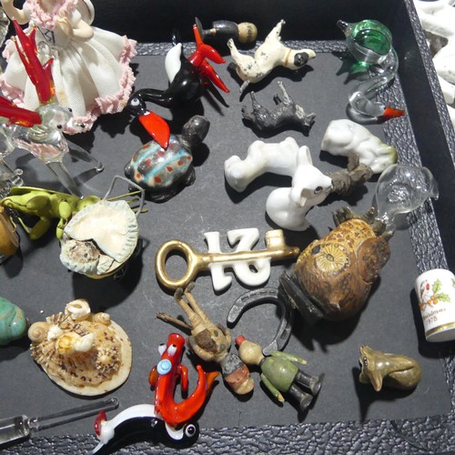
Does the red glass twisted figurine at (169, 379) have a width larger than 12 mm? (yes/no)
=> Yes.
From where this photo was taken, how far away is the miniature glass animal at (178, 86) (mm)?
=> About 343 mm.
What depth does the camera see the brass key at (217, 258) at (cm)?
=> Roughly 32.2 cm from the viewpoint.
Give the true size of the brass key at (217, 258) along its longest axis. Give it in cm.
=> It measures roughly 5.8 cm.
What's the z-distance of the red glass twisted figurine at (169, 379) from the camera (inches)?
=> Approximately 11.5 in.
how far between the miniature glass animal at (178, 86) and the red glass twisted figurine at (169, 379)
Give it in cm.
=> ~12.7 cm
